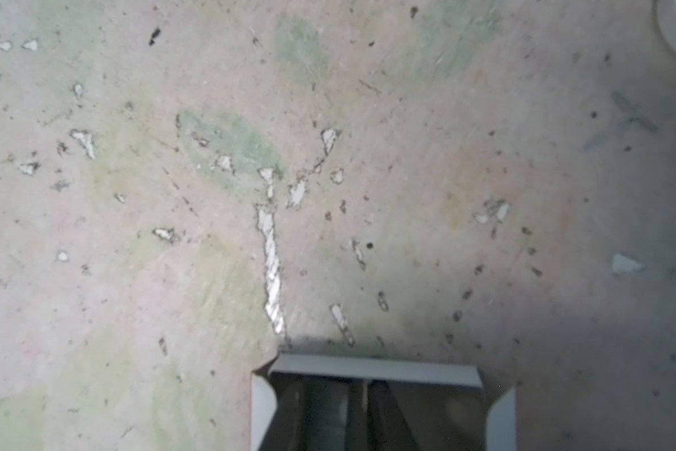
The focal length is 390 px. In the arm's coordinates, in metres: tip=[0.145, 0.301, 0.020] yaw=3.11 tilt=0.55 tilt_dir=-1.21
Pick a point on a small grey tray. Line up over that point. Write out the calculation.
Small grey tray: at (372, 368)
Where the gripper would land: (327, 401)
Offset right in the image ≈ 0.011 m
Offset up in the image ≈ 0.007 m
Image right, in the arm's axes = (cos(yaw), sin(yaw)) = (cos(3.11), sin(3.11)) = (-1.000, 0.032)
Image up, in the arm's axes = (-sin(yaw), cos(yaw)) = (-0.032, -1.000)
Move = offset right × image right + offset up × image up = 0.011 × (-1.000, 0.032) + 0.007 × (-0.032, -1.000) = (-0.011, -0.007) m
New position = tip + move = (0.145, 0.301) + (-0.011, -0.007) = (0.134, 0.294) m
Length of the move = √((-0.011)² + (-0.007)²) = 0.013 m
Lined up already (within 0.02 m)? 0.013 < 0.02, so yes
